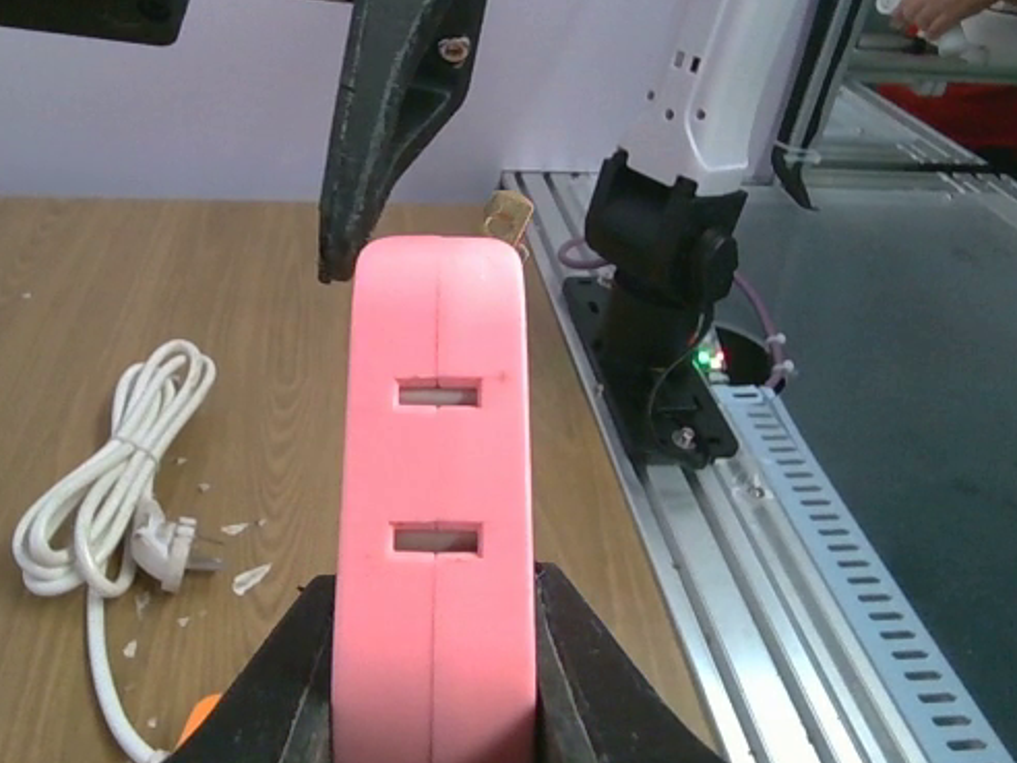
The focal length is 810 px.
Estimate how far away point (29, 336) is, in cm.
55.5
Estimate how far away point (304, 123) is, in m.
0.768
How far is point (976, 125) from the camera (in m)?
1.426
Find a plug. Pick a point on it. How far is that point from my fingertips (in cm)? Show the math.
Where the fingertips would meet: at (437, 622), depth ≈ 9.5 cm
Plug: at (166, 555), depth ≈ 38.2 cm
Ahead = object depth - fingertip depth = 38.2 - 9.5 = 28.7 cm
Right of the fingertips ≈ -12.6 cm
Down from the fingertips ≈ 7.2 cm
Distance = √(ahead² + right² + down²) = √(28.7² + (-12.6)² + 7.2²) = 32.2 cm
